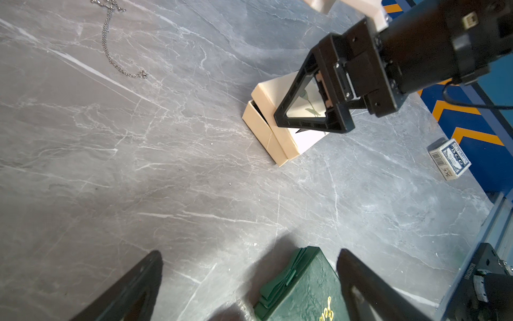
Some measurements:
> In the direction the gripper is pointing, how far off is the cream box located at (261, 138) (cm)? Just the number.
16.4
> Is the cream box positioned to the left or right of the gripper in this frame?
right
